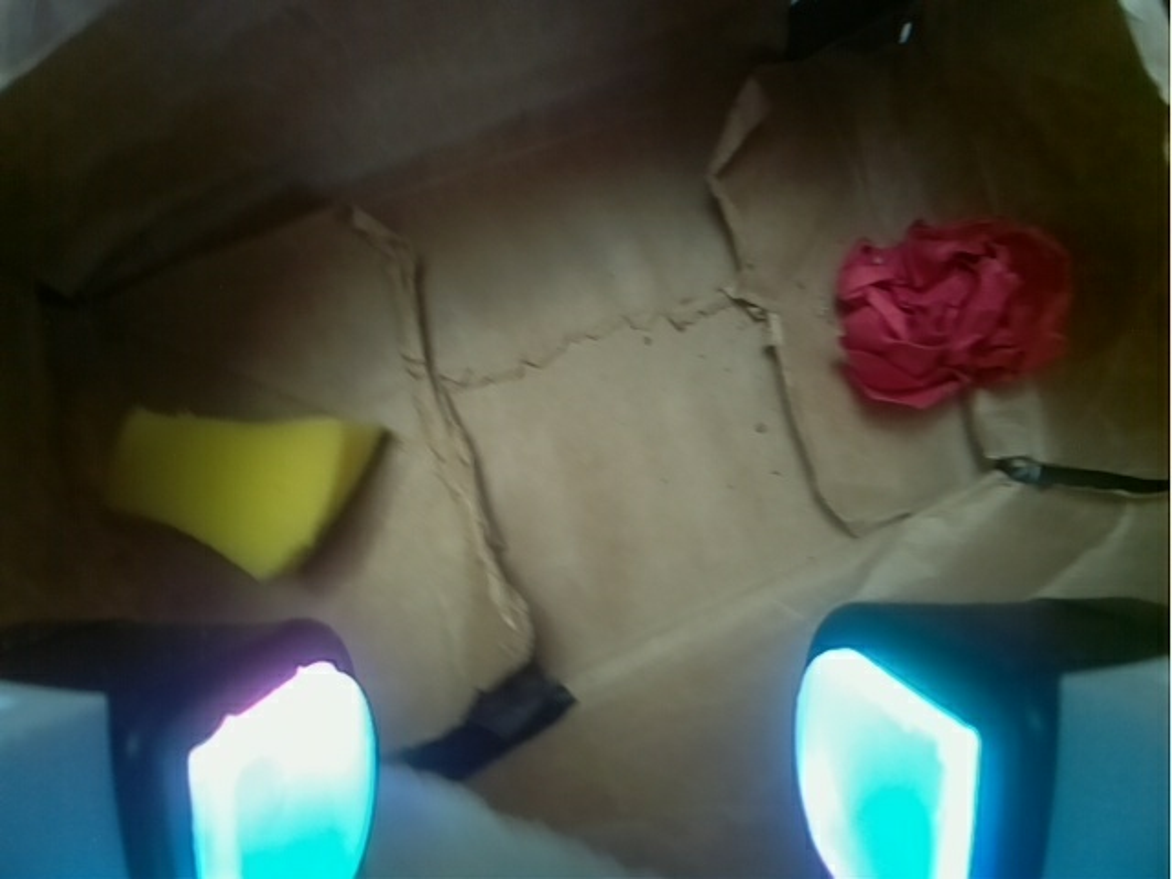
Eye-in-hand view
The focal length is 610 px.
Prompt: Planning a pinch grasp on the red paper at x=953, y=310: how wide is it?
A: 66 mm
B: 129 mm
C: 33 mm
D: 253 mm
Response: A

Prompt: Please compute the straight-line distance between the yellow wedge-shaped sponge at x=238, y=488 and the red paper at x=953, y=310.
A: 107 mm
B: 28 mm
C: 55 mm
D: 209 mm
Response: D

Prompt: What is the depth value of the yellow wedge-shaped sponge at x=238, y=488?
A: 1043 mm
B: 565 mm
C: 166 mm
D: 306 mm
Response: C

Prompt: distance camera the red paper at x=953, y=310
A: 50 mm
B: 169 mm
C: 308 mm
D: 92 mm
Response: B

